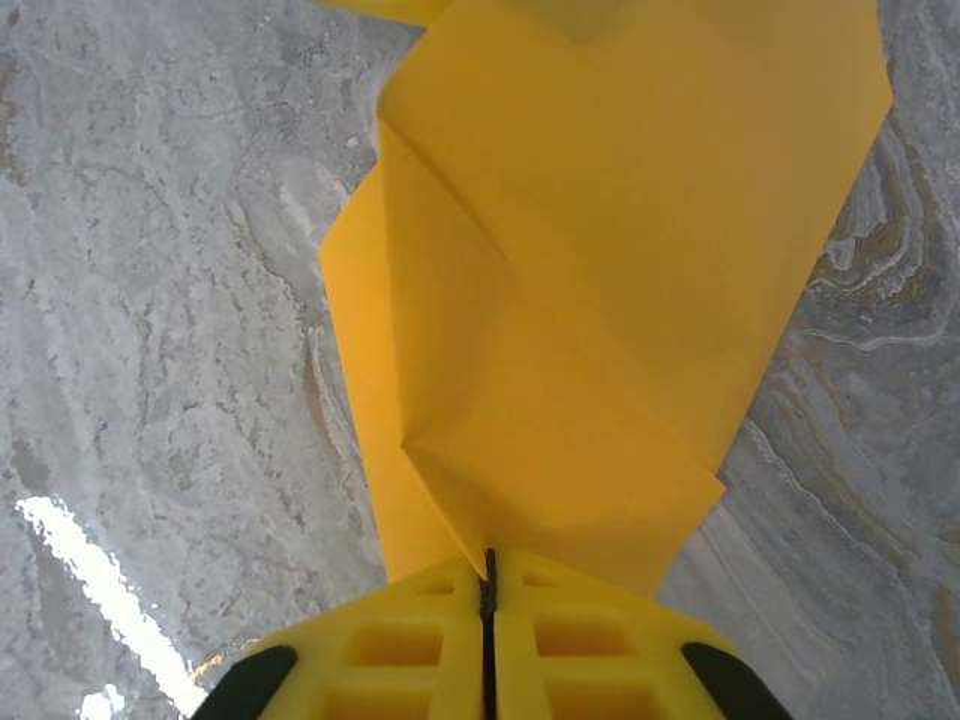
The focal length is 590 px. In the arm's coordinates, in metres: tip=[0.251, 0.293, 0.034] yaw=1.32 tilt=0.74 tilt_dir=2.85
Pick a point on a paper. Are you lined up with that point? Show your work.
Paper: pixel (567, 261)
Going straight down, the gripper lands at: (484, 575)
Offset right in the image: about 0.019 m
Offset up in the image: about 0.061 m
Image right, in the arm's axes = (cos(yaw), sin(yaw)) = (cos(1.32), sin(1.32)) = (0.248, 0.969)
Image up, in the arm's axes = (-sin(yaw), cos(yaw)) = (-0.969, 0.248)
Move = offset right * image right + offset up * image up = 0.019 * (0.248, 0.969) + 0.061 * (-0.969, 0.248) = (-0.054, 0.034) m
New position = tip + move = (0.251, 0.293) + (-0.054, 0.034) = (0.197, 0.327) m
Distance to move = sqrt((-0.054)^2 + 0.034^2) = 0.064 m
Lined up (within 0.02 m)? 0.064 >= 0.02, so no
